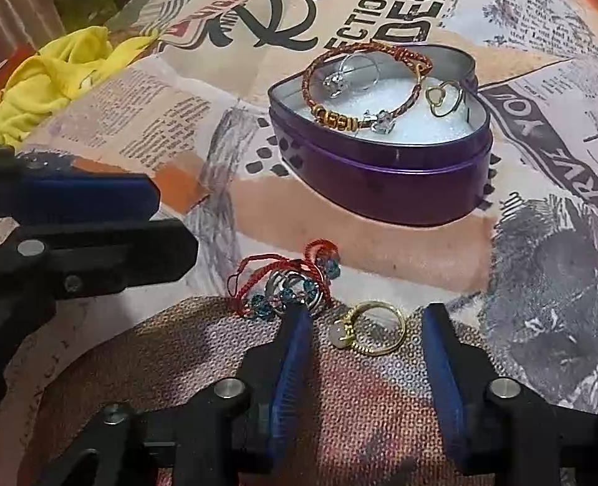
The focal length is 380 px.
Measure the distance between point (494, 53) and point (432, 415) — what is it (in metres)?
0.225

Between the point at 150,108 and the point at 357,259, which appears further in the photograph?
the point at 150,108

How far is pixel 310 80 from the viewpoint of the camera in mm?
172

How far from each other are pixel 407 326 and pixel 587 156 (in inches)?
4.98

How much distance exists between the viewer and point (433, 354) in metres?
0.100

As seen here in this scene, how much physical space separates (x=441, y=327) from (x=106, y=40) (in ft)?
2.428

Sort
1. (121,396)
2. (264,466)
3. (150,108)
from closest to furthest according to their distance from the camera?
(264,466), (121,396), (150,108)

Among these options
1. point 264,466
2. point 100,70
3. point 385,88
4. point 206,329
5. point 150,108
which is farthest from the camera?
point 100,70

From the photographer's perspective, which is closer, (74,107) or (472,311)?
(472,311)

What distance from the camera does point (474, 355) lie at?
0.289 feet

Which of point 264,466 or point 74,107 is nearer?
point 264,466

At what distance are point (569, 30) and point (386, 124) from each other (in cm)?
24.1

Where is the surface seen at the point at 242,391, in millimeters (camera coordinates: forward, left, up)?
(82, 13, -33)

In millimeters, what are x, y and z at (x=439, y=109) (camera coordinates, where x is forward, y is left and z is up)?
(154, -61, 59)

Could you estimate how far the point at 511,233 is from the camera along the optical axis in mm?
125

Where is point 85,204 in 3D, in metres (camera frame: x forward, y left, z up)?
(0.115, 0.072, 0.012)

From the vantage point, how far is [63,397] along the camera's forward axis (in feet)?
0.347

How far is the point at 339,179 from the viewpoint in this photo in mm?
144

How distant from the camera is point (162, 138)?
0.584 ft

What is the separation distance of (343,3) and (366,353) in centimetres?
28.2

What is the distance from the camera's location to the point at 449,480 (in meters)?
0.087

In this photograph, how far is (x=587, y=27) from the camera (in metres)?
0.235

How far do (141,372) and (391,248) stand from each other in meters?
0.098
